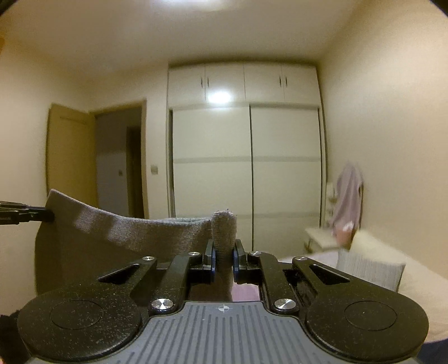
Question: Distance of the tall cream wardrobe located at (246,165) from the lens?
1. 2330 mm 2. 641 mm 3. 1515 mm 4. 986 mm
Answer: 1

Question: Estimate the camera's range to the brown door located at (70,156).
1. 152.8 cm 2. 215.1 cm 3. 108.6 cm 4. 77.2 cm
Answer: 2

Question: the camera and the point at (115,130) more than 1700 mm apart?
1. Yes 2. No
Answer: 1

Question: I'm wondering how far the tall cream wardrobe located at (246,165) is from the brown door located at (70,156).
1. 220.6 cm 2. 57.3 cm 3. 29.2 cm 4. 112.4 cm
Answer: 1

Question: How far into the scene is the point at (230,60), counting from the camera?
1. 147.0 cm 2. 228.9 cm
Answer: 2

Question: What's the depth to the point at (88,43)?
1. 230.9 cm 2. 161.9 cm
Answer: 2

